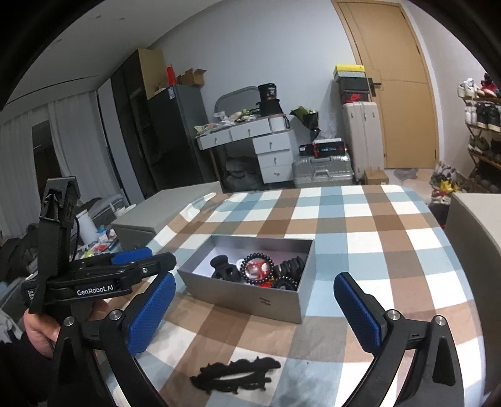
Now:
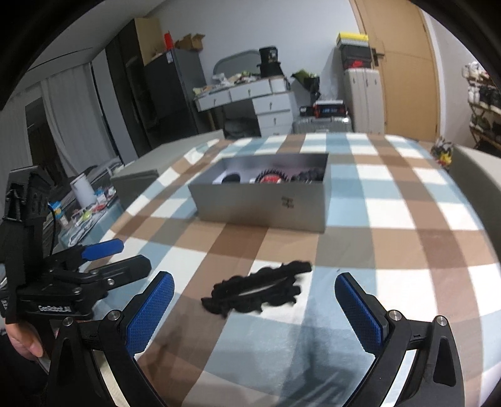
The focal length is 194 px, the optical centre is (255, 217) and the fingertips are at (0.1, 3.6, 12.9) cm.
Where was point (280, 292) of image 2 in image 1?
[253, 382]
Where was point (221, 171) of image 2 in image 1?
[211, 247]
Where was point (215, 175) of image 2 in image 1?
[206, 252]
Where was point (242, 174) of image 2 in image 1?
[230, 255]
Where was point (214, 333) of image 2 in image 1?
[201, 403]
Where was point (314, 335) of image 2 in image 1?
out of view
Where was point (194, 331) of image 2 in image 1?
[185, 399]
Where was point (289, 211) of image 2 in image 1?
[267, 307]
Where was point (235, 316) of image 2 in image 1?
[217, 394]
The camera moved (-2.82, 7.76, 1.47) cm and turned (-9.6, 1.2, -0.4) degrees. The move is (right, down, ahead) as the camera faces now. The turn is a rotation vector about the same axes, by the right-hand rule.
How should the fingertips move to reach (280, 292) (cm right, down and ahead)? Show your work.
In image 1: (253, 382)
Lens distortion: too large to triangulate
Depth: about 15.9 cm
Right of the camera: about 2.2 cm
Down from the camera: about 6.5 cm
From the fingertips = (right, down, depth) - fingertips = (2.2, 6.5, 15.9) - (0.1, 3.6, 12.9) = (2.1, 2.9, 3.0) cm
Between the fingers? no
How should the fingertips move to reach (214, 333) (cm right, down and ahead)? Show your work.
In image 1: (201, 403)
Lens distortion: too large to triangulate
Depth: about 14.5 cm
Right of the camera: about -3.6 cm
Down from the camera: about 10.1 cm
From the fingertips = (right, down, depth) - fingertips = (-3.6, 10.1, 14.5) - (0.1, 3.6, 12.9) = (-3.7, 6.5, 1.6) cm
Between the fingers? no
